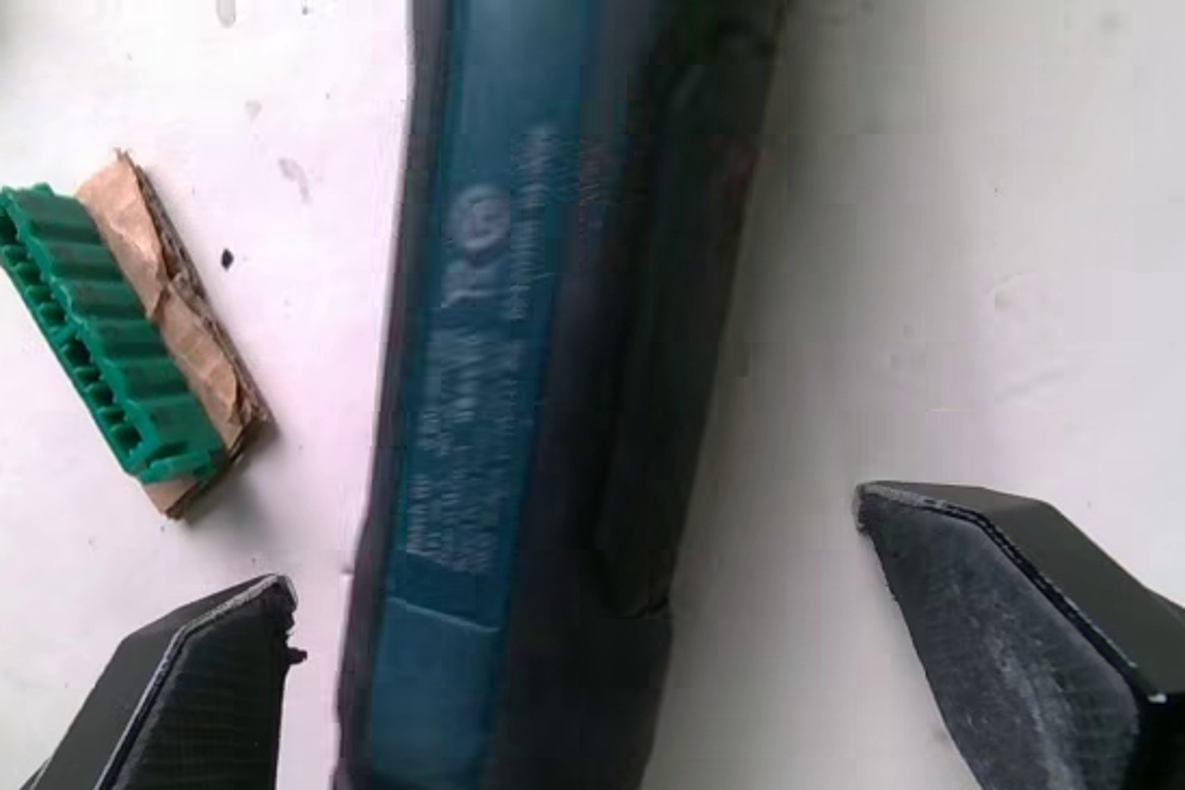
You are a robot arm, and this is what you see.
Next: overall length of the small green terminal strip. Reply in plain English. Tip to tip, the small green terminal strip measures about 4.6 cm.
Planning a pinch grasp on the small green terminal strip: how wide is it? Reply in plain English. The span of the small green terminal strip from edge to edge is 1.4 cm.
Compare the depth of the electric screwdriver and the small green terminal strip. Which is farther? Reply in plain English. Between the electric screwdriver and the small green terminal strip, the object deeper in the scene is the small green terminal strip.
